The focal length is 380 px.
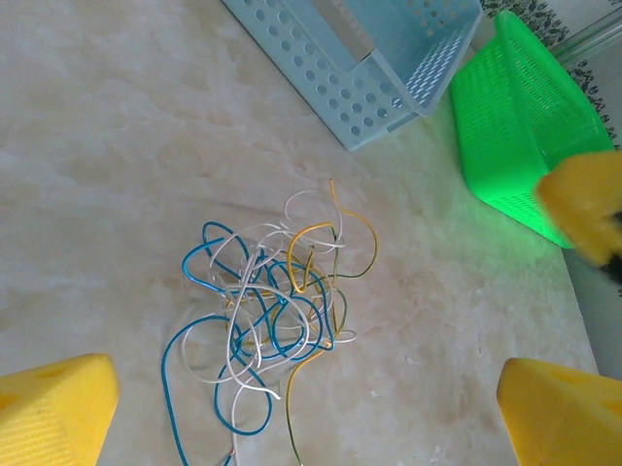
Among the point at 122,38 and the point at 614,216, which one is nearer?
the point at 614,216

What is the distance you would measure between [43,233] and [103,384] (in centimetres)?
13.0

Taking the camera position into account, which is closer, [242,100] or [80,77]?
[80,77]

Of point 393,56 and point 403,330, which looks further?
point 393,56

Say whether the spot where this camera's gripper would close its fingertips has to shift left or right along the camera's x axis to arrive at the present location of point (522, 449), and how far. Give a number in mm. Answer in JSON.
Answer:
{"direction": "right", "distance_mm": 49}

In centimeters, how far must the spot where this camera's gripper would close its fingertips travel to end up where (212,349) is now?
14.0

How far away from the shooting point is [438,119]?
1.589 ft

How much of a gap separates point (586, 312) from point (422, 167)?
466mm

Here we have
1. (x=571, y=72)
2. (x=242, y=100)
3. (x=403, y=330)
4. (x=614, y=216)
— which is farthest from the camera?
(x=571, y=72)

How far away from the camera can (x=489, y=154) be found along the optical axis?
0.436m

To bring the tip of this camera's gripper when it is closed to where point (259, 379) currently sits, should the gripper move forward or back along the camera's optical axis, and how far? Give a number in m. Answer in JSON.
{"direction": "forward", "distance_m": 0.134}

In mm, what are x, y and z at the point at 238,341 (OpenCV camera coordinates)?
(-38, 61, 223)

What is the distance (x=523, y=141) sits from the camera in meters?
0.390

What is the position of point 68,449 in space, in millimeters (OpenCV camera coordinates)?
(-48, 44, 77)

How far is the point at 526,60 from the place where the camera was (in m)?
0.533

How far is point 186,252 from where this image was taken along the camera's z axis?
0.227 metres

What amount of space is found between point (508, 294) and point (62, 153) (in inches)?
18.58

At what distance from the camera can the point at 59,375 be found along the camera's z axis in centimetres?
7.9

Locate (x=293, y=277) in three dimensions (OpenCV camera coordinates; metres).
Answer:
(-0.007, 0.026, 0.244)

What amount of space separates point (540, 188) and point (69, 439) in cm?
26.3

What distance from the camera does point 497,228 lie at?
1.627ft

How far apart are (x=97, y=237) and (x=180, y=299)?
0.180 feet

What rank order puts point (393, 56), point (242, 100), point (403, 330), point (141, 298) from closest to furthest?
point (141, 298) < point (242, 100) < point (403, 330) < point (393, 56)

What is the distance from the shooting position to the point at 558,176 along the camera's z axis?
0.193 metres

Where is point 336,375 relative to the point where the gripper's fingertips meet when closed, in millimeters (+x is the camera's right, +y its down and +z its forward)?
(22, 64, 175)

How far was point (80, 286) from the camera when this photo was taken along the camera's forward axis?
0.617 ft

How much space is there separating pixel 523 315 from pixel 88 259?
0.478 meters
